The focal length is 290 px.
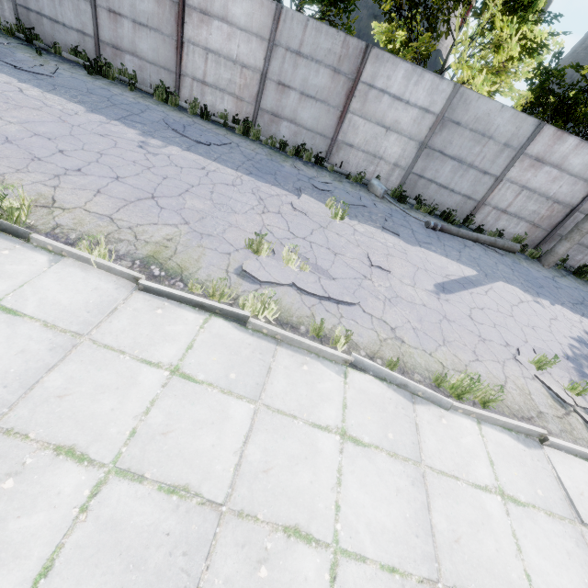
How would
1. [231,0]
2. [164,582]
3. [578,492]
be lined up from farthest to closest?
1. [231,0]
2. [578,492]
3. [164,582]

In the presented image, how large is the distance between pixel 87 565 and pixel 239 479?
113 cm

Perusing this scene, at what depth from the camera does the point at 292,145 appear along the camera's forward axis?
10547mm

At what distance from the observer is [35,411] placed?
99.8 inches

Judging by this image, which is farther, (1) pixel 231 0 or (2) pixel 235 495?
(1) pixel 231 0

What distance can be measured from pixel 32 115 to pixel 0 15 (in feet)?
28.6

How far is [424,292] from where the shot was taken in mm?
6387

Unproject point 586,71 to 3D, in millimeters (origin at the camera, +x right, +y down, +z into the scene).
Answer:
(12115, -9224, 12172)

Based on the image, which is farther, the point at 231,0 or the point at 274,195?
the point at 231,0

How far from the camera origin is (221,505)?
2.47 m

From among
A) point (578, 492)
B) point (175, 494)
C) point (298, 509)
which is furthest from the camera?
point (578, 492)

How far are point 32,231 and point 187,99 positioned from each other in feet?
30.8

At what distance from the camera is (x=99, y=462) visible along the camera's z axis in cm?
242

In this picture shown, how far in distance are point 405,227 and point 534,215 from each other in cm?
600

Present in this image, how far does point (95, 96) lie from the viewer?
866 centimetres

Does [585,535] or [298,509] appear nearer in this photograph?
[298,509]

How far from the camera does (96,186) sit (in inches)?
209

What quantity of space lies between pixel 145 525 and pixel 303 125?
11776 millimetres

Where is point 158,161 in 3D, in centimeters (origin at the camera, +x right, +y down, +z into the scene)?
(-318, -311, 689)

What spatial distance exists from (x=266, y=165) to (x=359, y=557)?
9.18 metres

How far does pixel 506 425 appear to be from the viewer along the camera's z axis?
13.5 ft

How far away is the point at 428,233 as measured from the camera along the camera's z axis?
9359 millimetres

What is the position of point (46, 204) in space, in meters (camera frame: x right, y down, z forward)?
(-3.81, -1.38, 4.52)
